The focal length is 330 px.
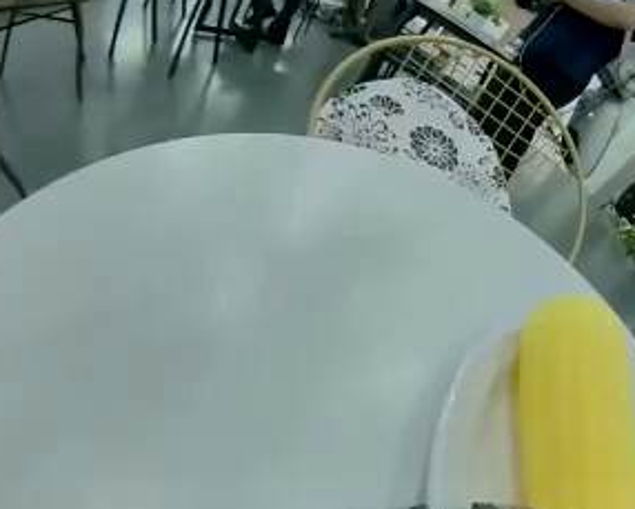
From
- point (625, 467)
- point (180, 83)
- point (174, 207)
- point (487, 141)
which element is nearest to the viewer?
point (625, 467)

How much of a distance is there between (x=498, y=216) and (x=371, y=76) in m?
1.79

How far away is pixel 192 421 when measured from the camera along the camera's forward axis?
104mm

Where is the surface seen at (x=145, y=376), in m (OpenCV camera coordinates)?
(-0.058, 0.036, 0.109)

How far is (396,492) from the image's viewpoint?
0.10 metres

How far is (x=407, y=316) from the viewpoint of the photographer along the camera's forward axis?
16.0 cm

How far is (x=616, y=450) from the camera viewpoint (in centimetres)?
7.8

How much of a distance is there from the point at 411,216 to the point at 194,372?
6.15 inches

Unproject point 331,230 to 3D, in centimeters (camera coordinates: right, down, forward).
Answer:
(0.7, -1.3, 18.3)

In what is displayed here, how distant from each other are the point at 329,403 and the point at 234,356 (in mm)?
39

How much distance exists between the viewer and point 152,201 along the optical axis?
0.16 metres

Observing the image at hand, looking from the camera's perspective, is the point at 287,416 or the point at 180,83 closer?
the point at 287,416

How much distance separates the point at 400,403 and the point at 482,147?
66.6cm

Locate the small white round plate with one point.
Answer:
(454, 447)

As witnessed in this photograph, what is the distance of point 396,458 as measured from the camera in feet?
0.36

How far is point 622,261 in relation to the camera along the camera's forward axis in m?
2.56

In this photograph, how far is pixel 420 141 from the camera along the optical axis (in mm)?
628

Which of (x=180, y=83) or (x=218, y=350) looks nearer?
(x=218, y=350)
